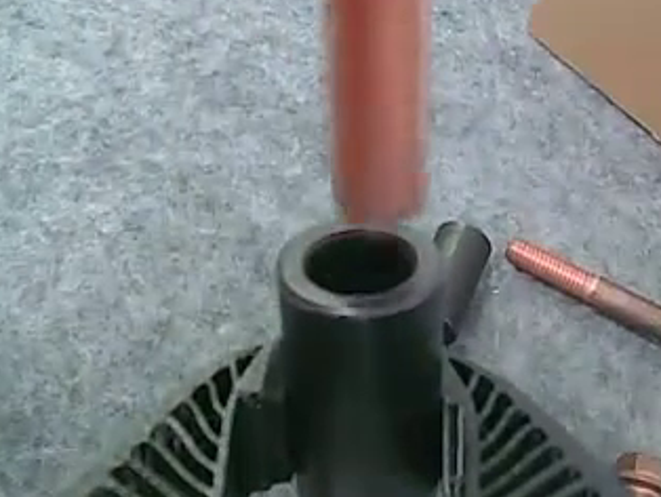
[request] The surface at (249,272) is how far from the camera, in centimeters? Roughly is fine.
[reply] approximately 28 cm
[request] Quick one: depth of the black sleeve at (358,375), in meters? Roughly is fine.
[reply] approximately 0.11 m
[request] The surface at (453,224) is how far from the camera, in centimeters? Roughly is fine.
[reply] approximately 29 cm
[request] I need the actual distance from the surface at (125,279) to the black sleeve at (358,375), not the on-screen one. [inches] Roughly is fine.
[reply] approximately 7 in
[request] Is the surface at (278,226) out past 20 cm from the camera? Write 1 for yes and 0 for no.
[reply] 1
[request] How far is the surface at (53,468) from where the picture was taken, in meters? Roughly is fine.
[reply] approximately 0.25 m
